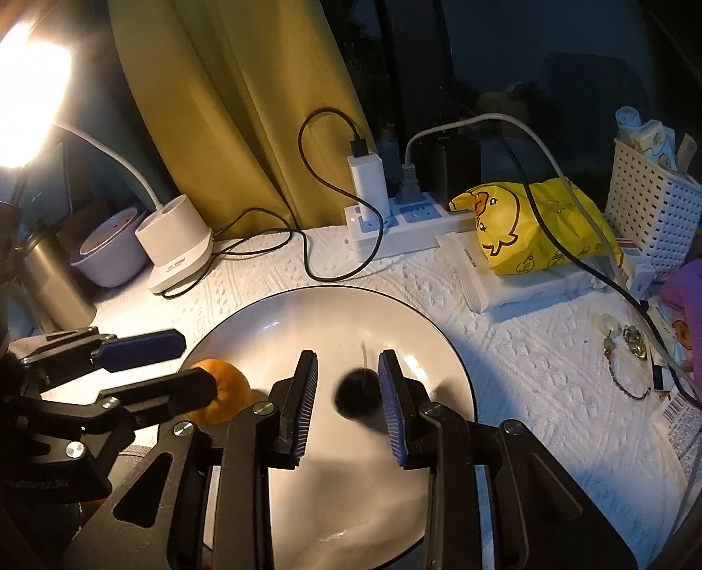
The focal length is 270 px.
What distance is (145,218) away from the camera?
295mm

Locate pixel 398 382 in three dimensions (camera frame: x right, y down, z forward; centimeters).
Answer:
(1.9, 3.6, 9.5)

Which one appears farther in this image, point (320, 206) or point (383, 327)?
point (320, 206)

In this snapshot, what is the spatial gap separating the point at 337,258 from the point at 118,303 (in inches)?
12.55

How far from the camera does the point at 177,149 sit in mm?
247

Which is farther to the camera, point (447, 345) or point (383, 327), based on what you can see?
point (383, 327)

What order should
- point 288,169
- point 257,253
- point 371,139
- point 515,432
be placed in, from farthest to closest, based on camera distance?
point 257,253 → point 288,169 → point 371,139 → point 515,432

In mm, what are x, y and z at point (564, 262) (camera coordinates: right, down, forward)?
(164, -18, 155)

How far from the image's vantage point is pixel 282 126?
0.230 m

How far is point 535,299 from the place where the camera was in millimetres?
169

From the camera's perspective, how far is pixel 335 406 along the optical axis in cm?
14.4

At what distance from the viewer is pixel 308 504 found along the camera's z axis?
0.102 m

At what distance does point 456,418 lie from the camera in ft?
0.233

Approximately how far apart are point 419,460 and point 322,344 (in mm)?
117

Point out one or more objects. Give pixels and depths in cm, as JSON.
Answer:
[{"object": "dark fruit", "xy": [356, 395], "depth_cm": 14.6}, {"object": "plate", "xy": [307, 316], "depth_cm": 18.3}, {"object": "lamplit desk", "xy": [272, 281], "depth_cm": 25.4}]

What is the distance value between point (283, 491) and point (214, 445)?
7.5 cm

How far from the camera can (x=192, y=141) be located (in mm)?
236

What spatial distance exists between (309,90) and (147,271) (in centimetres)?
33.3
